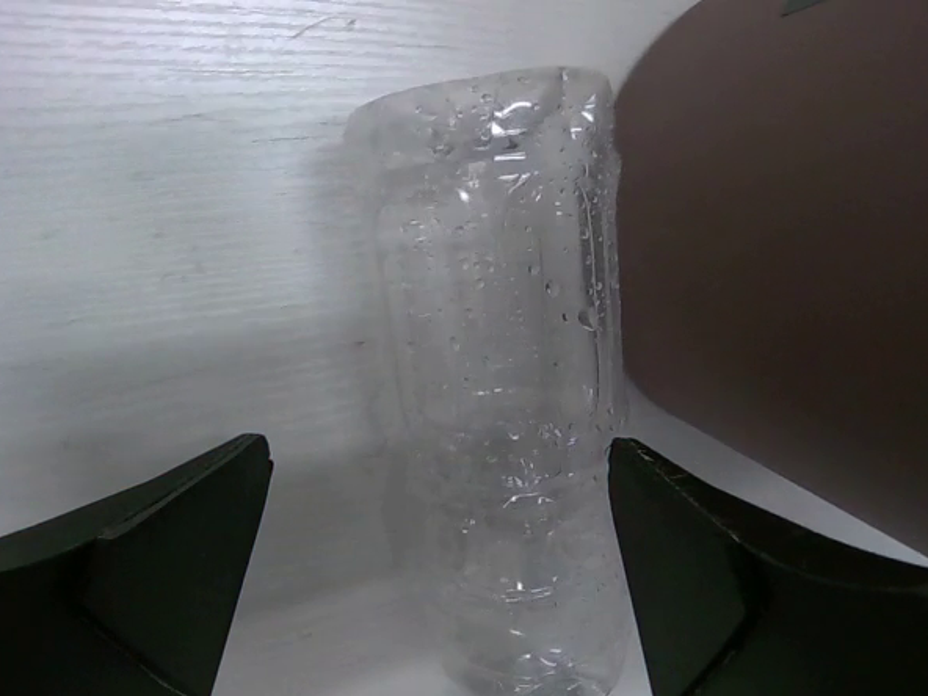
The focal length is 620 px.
remaining stroke from the fingertips to the bin at <798, 265>: 21mm
gripper lateral delta to the bin at <798, 265>: right: 79mm
